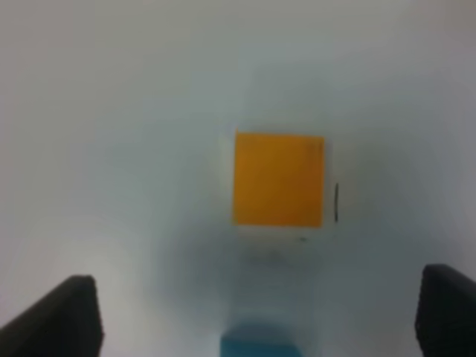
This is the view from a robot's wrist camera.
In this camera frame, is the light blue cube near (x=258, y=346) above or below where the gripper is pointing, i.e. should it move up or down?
Down
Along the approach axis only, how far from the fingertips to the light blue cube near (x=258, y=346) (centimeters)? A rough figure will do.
About 7 cm
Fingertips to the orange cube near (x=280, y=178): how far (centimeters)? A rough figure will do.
About 8 cm
